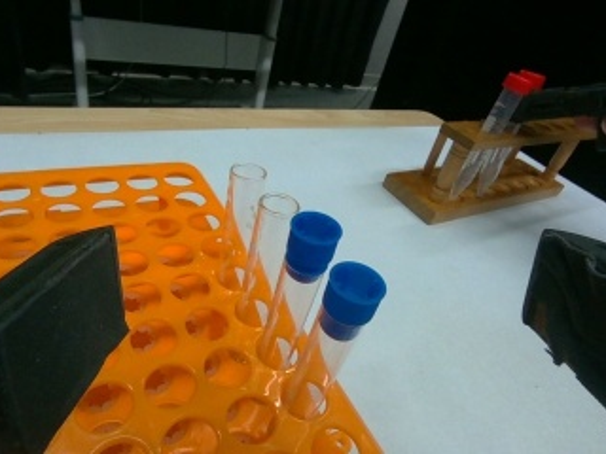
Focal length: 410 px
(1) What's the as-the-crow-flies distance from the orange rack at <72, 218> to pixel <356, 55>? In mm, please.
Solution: ~2665 mm
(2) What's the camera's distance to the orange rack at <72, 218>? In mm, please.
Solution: ~205 mm
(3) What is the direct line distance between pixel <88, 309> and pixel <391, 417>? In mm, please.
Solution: ~186 mm
